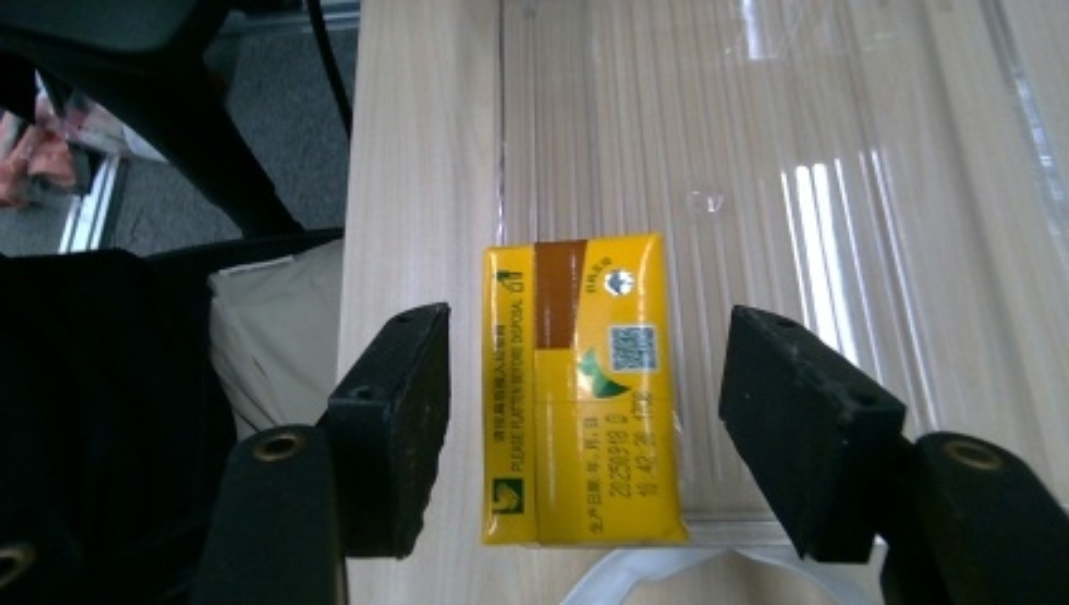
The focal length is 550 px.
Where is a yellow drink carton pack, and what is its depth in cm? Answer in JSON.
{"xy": [581, 487], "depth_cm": 10.6}
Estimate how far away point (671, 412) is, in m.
0.108
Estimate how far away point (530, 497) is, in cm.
10.6
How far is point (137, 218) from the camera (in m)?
1.059
